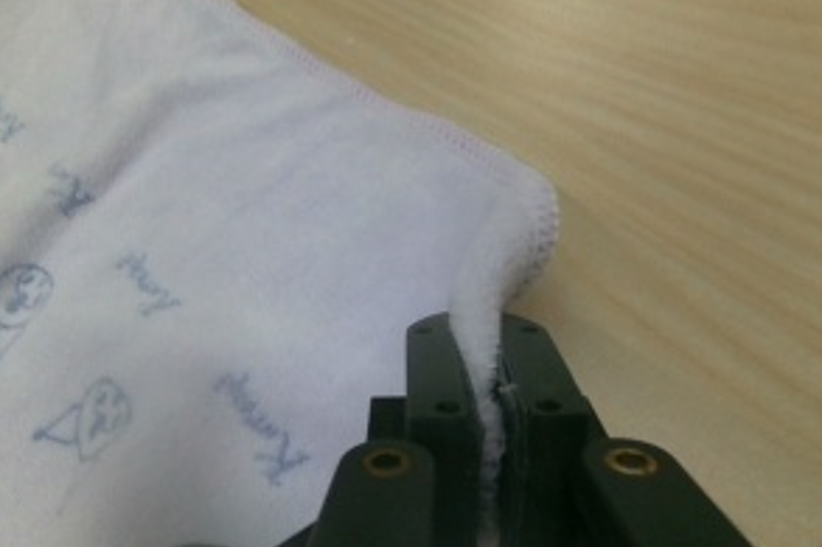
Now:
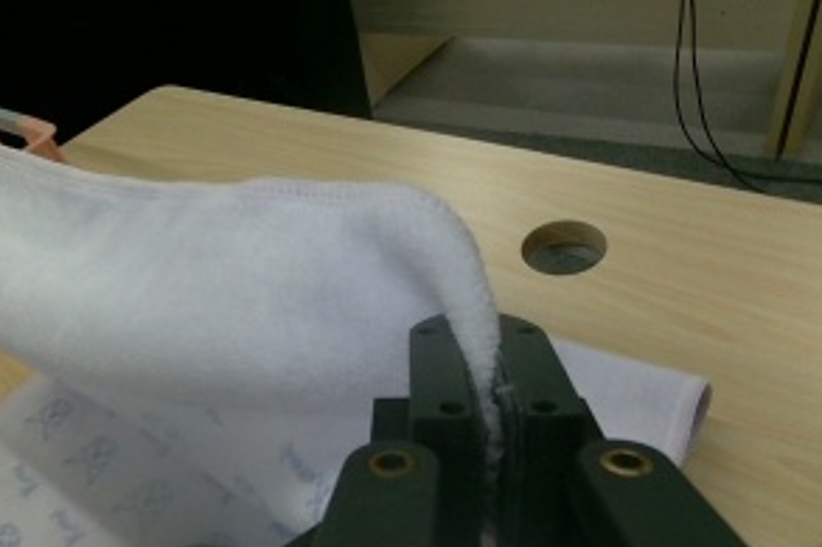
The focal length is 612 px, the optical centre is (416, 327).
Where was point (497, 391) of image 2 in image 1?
on the gripper
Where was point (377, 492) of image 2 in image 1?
on the gripper
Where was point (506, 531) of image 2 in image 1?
on the gripper
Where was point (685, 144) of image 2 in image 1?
out of view
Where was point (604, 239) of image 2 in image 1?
out of view
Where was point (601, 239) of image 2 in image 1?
out of view
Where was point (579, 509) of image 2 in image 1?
on the gripper
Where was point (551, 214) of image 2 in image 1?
out of view
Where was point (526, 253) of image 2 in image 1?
out of view
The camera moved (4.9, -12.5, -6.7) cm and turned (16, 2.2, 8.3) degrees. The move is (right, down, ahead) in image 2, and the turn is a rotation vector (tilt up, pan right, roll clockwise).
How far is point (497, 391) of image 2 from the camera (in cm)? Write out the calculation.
Same point in image 1: it moves with the camera, so can't triangulate
Estimated depth ≈ 9.1 cm
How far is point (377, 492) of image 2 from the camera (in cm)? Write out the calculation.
Same point in image 1: it moves with the camera, so can't triangulate
Estimated depth ≈ 6.6 cm
